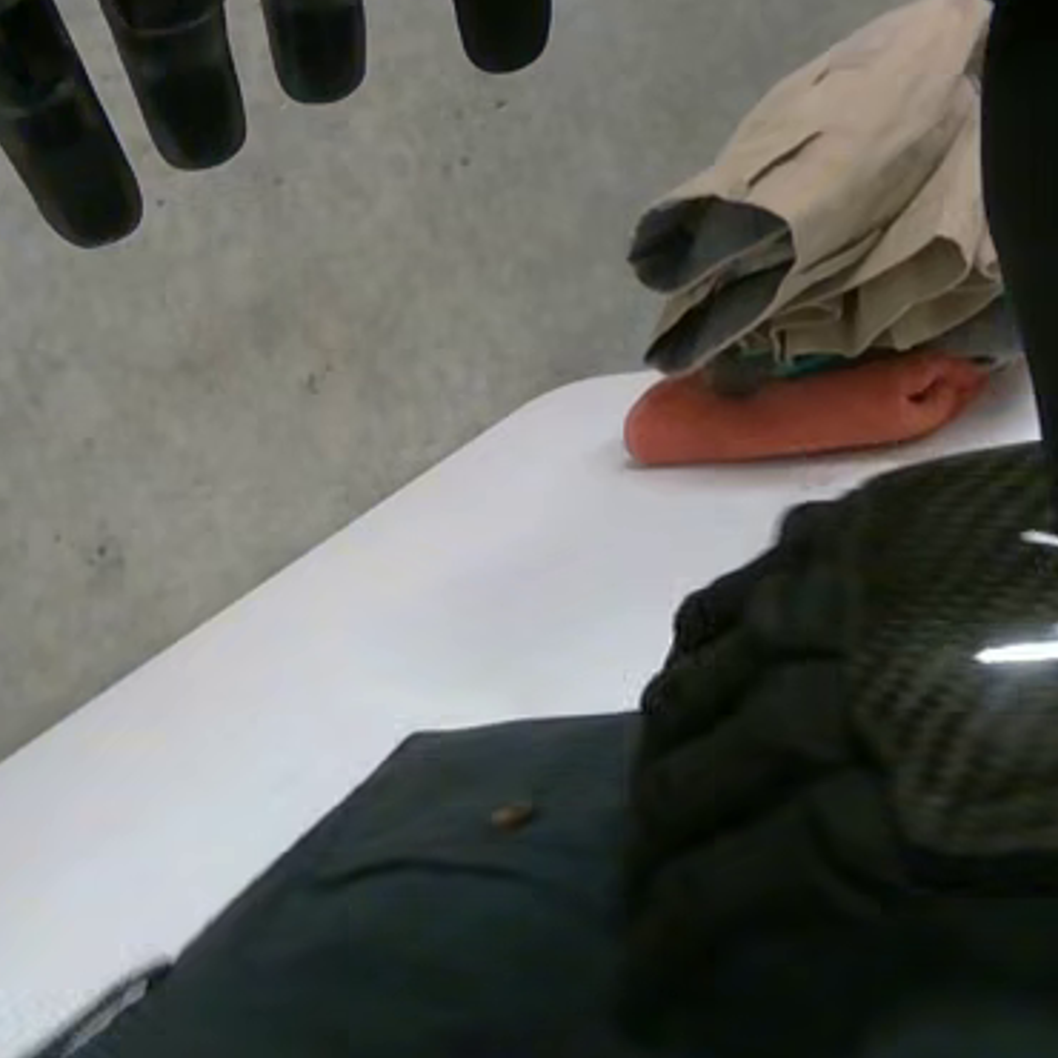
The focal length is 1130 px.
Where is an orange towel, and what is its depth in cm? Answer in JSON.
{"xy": [896, 398], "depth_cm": 56.9}
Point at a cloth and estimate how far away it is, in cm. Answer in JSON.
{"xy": [833, 235], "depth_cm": 51.6}
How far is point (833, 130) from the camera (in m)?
0.532
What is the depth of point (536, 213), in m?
1.011
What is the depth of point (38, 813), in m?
0.571
